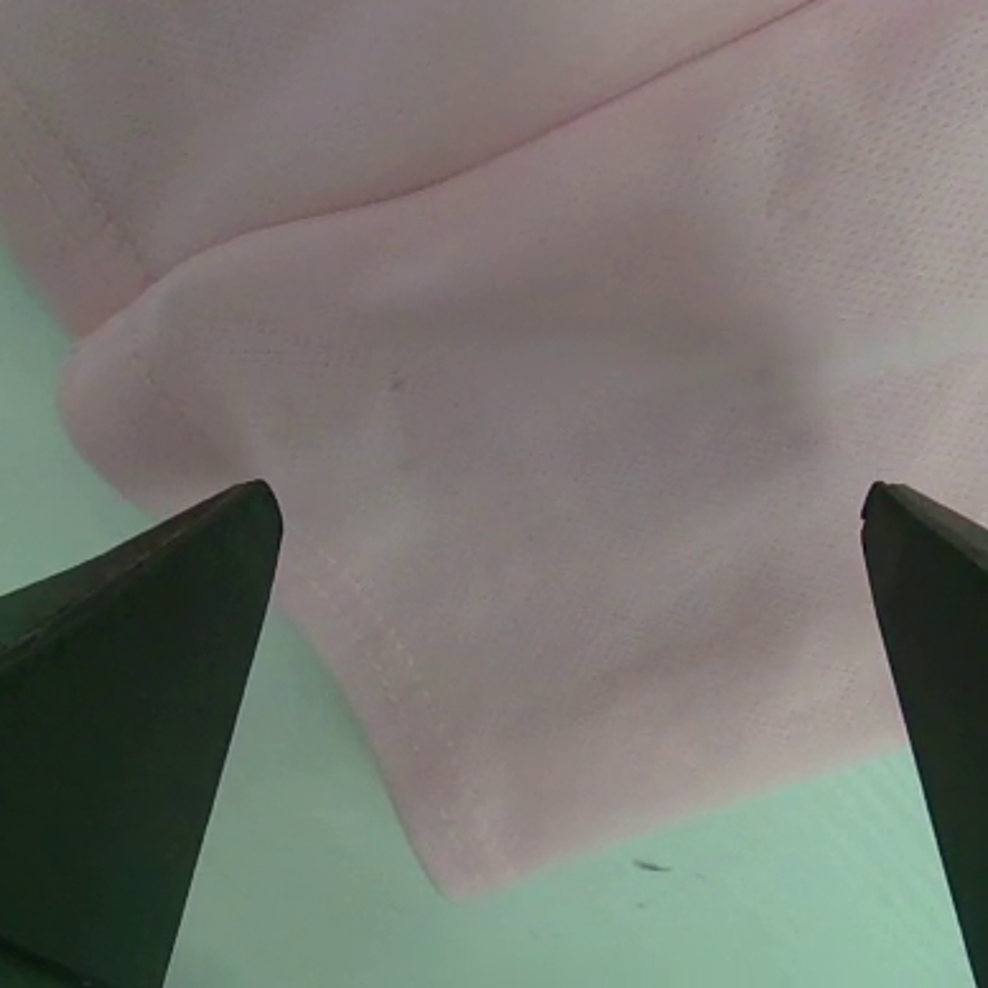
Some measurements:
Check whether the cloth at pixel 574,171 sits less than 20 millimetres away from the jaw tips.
Nope
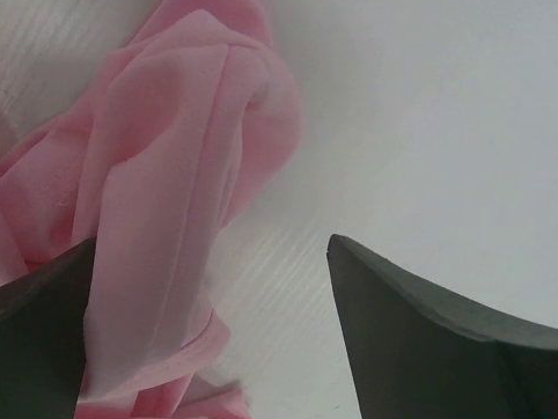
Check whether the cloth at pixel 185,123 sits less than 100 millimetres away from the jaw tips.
Yep
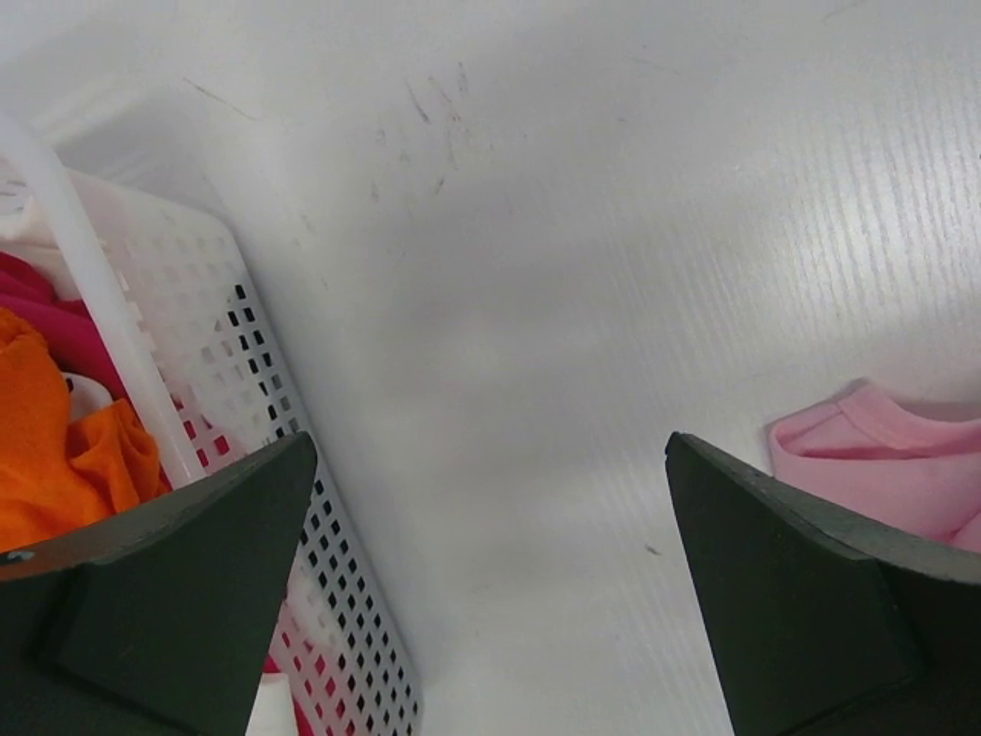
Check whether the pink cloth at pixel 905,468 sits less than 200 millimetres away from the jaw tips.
Yep
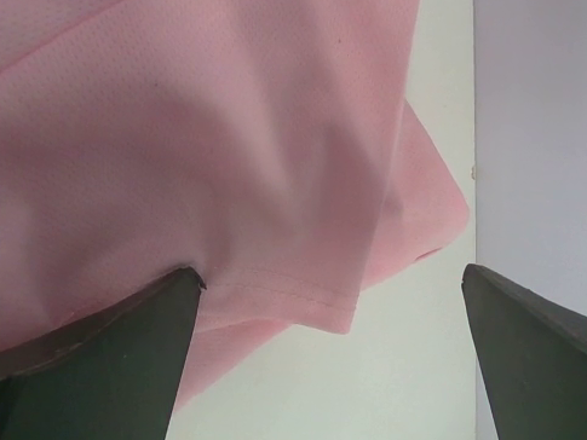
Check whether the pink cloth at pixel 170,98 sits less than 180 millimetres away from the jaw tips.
Yep
